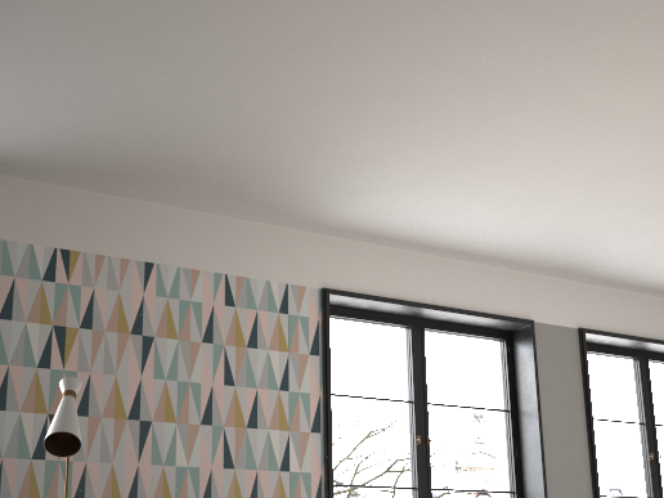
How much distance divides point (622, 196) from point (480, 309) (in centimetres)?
157

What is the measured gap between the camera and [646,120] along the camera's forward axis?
19.4 feet

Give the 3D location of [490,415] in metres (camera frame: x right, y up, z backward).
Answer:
(6.80, -7.10, -48.32)

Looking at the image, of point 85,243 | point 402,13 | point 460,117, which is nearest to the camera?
point 402,13

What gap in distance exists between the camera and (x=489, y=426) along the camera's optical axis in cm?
4811

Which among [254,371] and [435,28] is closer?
[435,28]

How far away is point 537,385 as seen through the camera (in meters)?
8.17

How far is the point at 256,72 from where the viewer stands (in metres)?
5.33

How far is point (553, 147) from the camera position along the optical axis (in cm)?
622

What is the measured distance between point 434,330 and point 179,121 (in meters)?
2.98

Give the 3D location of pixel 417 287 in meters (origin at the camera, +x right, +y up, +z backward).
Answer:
(0.59, -0.27, -7.86)

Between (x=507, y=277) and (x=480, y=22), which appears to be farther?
(x=507, y=277)

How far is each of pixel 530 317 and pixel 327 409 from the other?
6.55 ft

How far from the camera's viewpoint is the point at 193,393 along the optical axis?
6731 millimetres

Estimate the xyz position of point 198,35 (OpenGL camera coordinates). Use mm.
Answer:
(-576, 928, -4995)

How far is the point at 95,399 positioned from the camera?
640 centimetres

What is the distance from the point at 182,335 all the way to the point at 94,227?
809mm

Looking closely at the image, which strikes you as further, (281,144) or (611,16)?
(281,144)

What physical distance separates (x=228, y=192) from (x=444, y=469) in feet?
134

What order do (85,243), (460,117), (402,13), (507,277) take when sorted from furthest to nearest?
(507,277)
(85,243)
(460,117)
(402,13)

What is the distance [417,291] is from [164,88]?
9.69ft

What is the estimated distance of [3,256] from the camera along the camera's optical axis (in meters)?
6.35

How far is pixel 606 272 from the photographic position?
27.9 ft
